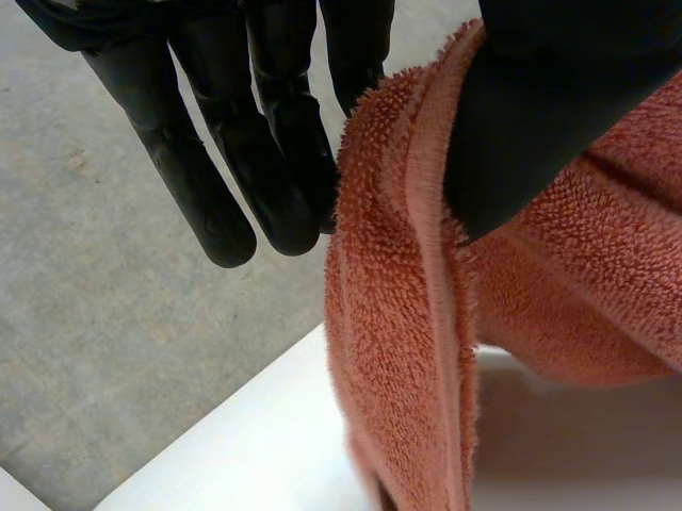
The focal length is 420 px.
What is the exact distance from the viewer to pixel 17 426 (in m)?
0.567

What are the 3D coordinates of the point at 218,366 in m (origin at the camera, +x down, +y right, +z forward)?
(0.171, -0.195, 0.662)

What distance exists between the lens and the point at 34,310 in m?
0.563

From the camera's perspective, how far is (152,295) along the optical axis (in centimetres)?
61.5

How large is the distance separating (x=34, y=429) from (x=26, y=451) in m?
0.032

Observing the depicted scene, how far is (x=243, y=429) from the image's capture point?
56.3cm

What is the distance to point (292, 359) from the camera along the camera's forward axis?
66.3cm

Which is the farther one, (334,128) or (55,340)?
(334,128)

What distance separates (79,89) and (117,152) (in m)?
0.092

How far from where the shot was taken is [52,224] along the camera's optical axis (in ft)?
1.842

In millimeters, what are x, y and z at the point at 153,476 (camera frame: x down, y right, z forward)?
(309, -266, 587)

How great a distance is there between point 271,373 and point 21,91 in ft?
1.695

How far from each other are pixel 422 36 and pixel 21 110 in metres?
0.631

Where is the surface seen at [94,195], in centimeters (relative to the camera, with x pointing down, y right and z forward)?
(-8.9, -34.4, 57.7)

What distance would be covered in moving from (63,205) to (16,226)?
61mm

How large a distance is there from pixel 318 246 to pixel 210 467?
362 millimetres

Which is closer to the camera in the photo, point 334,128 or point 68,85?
point 68,85

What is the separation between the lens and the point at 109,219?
0.586 m

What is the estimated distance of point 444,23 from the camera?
2.496 feet

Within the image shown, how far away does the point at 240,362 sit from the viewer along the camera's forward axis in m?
0.676
